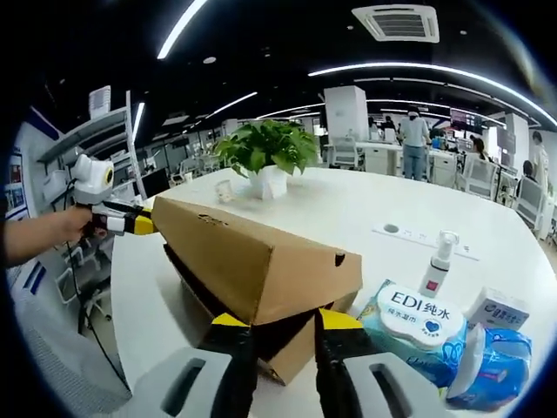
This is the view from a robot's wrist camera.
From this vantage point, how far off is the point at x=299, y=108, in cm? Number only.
520.1

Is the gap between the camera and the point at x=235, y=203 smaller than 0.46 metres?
no

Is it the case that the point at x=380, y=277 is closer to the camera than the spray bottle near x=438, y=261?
no

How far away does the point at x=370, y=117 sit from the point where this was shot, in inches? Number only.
192.6

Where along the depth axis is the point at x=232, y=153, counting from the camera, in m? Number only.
0.590

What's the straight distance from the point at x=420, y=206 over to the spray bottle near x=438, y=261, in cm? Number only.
43.0

